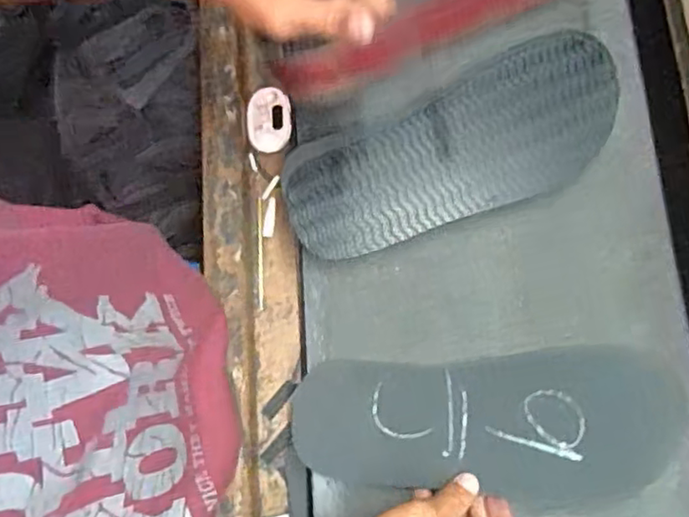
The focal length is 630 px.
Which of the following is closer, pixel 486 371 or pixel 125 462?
pixel 125 462

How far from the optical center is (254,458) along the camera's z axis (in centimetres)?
51.7

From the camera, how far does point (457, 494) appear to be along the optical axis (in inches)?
16.97

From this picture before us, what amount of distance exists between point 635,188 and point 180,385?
38.6cm

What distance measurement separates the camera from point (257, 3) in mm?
367

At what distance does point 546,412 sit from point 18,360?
34.9cm

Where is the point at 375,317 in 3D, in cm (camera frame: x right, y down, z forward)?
(2.5, 4.7, 50.4)

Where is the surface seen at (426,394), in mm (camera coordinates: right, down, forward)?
(62, 104, 479)

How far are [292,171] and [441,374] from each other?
0.199 meters

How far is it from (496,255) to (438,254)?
0.154ft

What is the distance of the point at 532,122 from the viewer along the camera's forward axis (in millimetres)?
509

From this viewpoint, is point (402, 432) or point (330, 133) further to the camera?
point (330, 133)

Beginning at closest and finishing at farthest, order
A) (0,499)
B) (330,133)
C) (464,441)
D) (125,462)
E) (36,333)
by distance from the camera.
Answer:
(0,499) < (36,333) < (125,462) < (464,441) < (330,133)

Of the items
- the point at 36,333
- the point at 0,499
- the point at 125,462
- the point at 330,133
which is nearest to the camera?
the point at 0,499

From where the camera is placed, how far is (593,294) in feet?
1.619

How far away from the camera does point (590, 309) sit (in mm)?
491

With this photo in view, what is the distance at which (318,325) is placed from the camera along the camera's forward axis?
504mm

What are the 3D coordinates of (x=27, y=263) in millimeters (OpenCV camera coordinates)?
(-147, 2, 302)

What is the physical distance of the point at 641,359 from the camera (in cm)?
47.5

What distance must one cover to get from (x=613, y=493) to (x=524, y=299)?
0.157 meters

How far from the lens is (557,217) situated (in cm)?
50.2

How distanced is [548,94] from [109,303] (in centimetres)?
37.0

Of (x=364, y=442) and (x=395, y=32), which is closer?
(x=395, y=32)
